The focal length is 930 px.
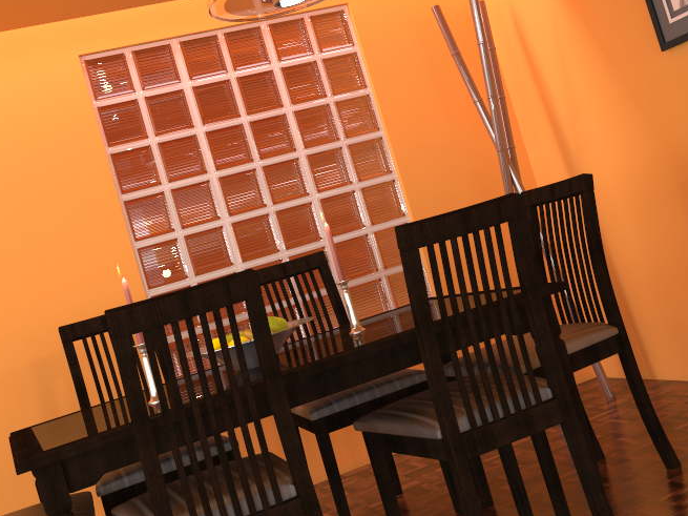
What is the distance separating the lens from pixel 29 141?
316 cm

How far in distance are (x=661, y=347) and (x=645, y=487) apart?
1143 millimetres

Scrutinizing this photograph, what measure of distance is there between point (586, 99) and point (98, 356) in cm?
197

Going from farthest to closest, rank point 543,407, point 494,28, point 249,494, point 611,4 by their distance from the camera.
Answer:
point 494,28 → point 611,4 → point 543,407 → point 249,494

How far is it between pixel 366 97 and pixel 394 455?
1.37 metres

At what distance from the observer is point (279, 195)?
3.49m

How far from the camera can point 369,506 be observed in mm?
2948

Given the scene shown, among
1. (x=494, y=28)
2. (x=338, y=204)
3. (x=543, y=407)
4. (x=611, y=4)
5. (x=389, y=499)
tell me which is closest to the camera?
(x=543, y=407)

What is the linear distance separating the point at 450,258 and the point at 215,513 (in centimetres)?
216

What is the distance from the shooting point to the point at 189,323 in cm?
164

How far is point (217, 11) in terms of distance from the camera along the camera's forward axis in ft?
7.78

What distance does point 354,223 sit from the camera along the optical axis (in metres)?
3.59

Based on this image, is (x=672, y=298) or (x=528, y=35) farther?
(x=528, y=35)

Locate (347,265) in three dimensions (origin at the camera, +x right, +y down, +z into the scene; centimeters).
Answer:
(1, 3, 356)

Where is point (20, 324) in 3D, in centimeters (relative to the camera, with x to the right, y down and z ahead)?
(-109, 22, 310)

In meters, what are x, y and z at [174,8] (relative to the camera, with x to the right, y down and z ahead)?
(-0.63, -0.93, 3.39)

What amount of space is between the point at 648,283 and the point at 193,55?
1858 millimetres

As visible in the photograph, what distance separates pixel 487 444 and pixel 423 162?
197 cm

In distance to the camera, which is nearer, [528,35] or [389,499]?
[389,499]

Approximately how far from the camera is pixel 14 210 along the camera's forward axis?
3123mm

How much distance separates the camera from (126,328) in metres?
1.59

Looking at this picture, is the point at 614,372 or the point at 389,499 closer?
the point at 389,499

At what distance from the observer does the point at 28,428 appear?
2.33m
